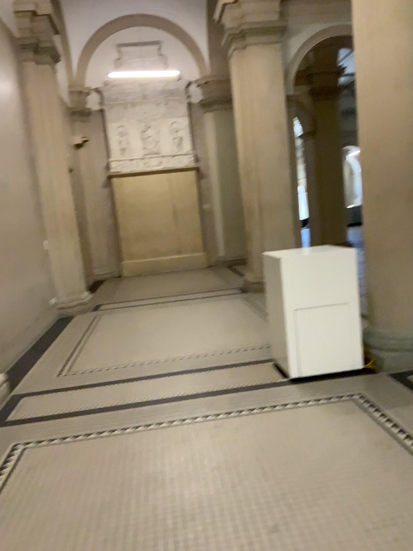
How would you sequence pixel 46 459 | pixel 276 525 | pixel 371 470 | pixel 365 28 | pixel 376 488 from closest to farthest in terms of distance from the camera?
pixel 276 525
pixel 376 488
pixel 371 470
pixel 46 459
pixel 365 28

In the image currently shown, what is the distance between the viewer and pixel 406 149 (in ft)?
12.3

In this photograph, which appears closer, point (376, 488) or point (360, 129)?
point (376, 488)

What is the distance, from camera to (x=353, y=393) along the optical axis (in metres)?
3.47

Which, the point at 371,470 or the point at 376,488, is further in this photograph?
the point at 371,470

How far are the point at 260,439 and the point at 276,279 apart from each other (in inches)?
52.3

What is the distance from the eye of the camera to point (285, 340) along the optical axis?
3.84 meters

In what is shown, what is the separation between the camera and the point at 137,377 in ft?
14.1

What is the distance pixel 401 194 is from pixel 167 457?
8.64ft

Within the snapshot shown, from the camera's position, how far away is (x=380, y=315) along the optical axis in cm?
400

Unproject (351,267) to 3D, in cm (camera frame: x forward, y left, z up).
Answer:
(382, -115, 6)

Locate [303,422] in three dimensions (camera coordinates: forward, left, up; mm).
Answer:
(3091, -624, -944)

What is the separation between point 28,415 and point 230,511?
205 centimetres

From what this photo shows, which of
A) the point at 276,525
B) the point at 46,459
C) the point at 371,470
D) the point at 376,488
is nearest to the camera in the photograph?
the point at 276,525

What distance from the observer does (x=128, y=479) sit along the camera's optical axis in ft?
8.68

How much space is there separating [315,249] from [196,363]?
1.56 metres

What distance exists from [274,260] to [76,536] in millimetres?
2368

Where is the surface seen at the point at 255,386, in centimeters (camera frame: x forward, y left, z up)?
(383, -39, -88)

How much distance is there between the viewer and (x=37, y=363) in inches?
194

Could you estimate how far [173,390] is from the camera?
391 centimetres

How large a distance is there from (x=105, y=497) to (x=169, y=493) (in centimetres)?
33

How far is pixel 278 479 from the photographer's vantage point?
2475mm
